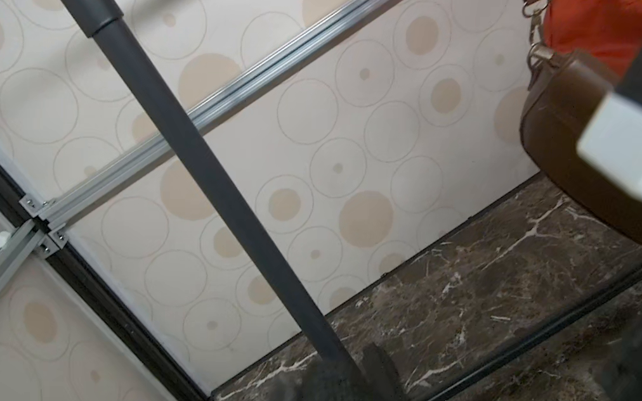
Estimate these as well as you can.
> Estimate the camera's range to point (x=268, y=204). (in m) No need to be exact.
~0.74 m.
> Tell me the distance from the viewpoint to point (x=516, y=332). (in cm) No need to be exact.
~60 cm.
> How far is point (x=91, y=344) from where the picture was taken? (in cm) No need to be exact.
~66 cm.
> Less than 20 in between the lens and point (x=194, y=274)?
Nope.
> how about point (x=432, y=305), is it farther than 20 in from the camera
Yep.
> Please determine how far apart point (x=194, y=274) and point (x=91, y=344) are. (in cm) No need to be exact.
~18 cm.
